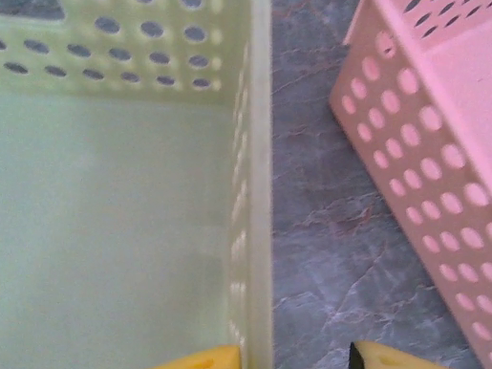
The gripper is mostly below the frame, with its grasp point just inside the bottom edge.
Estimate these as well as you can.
what's the in-plane offset to the green basket @ (x=260, y=135) from the tool tip's line
Use centimeters. Roughly is fine. Reply in plain English.

I'd say 1 cm to the left and 5 cm up.

If the end effector travels 7 cm straight along where it's pointed, does it stop short of the green basket @ (x=260, y=135)?

no

